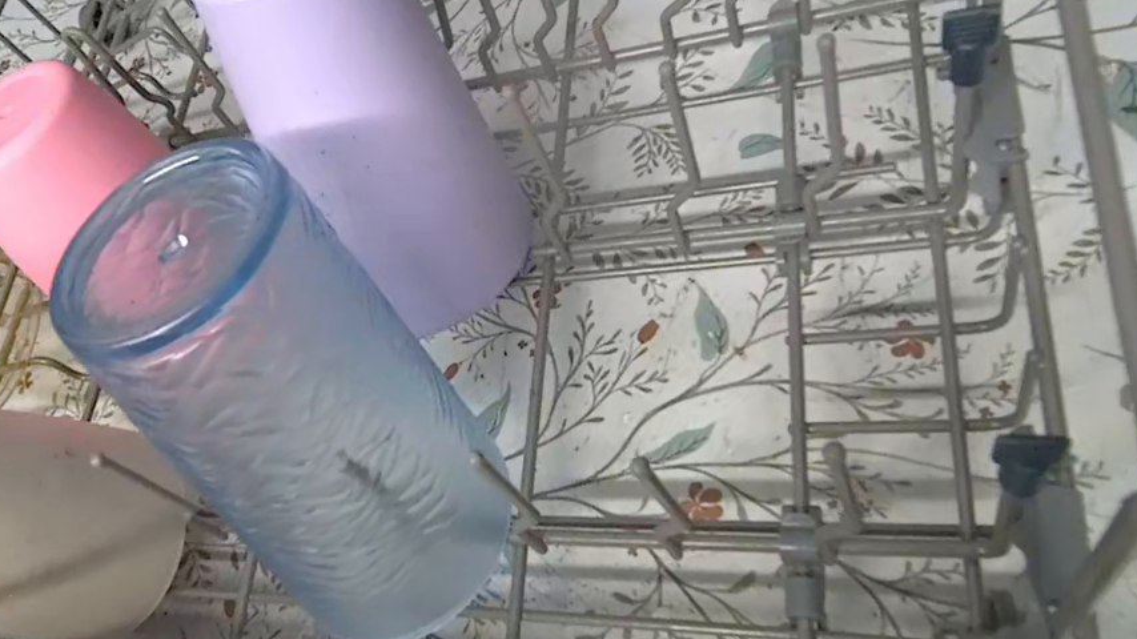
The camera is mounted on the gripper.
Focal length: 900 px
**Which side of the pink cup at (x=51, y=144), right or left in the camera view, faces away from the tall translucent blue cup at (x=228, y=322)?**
Left.

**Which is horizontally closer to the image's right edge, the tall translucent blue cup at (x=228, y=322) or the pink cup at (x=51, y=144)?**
The tall translucent blue cup.

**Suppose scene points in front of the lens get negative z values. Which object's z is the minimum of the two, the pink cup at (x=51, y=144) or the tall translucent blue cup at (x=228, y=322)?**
The pink cup.

